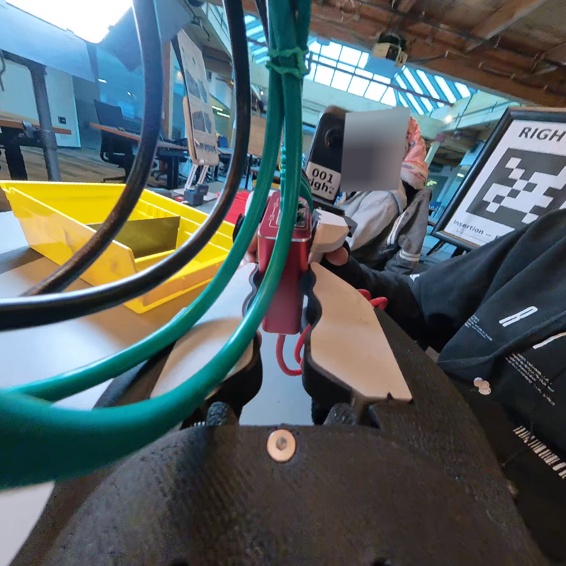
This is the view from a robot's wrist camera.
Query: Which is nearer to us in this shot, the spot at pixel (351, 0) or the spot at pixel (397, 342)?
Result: the spot at pixel (397, 342)
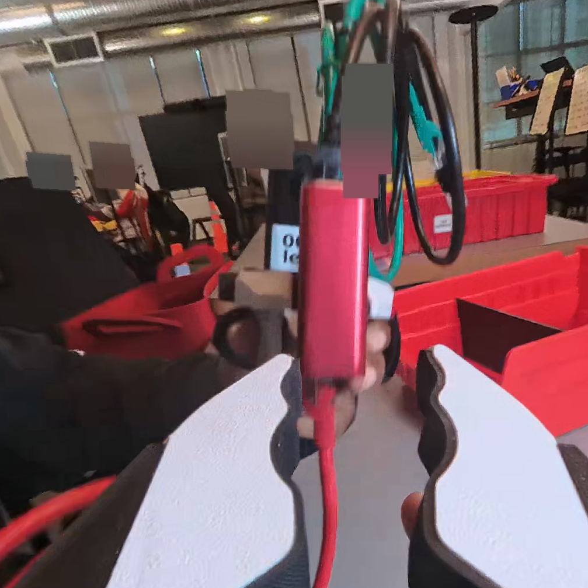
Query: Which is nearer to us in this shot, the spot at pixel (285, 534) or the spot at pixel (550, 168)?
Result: the spot at pixel (285, 534)
